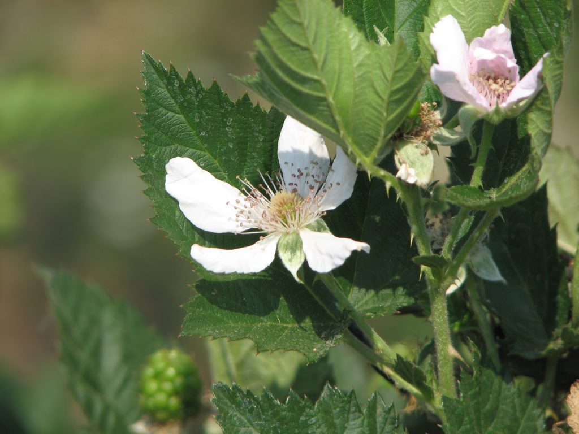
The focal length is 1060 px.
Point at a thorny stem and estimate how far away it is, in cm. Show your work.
Position in the image: (432, 282)
Edge pixels: (388, 172), (454, 396)
Size in pixels = √((454 - 388)² + (396 - 172)²) = 234 px
Real size ≈ 3.8 cm
Depth = focal length · real size / size in pixels = 1060 · 3.8 / 234 = 17.2 cm
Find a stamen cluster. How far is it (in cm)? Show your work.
Position in the image: (282, 201)
Edge pixels: (236, 218), (338, 183)
Size in pixels = √((338 - 236)² + (218 - 183)²) = 108 px
Real size ≈ 2.0 cm
Depth = focal length · real size / size in pixels = 1060 · 2.0 / 108 = 19.6 cm
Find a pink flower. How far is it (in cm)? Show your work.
Position in the image: (481, 68)
Edge pixels: (430, 40), (532, 96)
Size in pixels = √((532 - 430)² + (96 - 40)²) = 116 px
Real size ≈ 1.9 cm
Depth = focal length · real size / size in pixels = 1060 · 1.9 / 116 = 17.4 cm
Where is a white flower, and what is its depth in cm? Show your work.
Position in the image: (271, 205)
Edge pixels: (186, 215), (351, 194)
Size in pixels = √((351 - 186)² + (215 - 194)²) = 166 px
Real size ≈ 3.0 cm
Depth = focal length · real size / size in pixels = 1060 · 3.0 / 166 = 19.2 cm
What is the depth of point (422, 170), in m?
0.165
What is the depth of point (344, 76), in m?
0.161
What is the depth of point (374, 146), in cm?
16.4
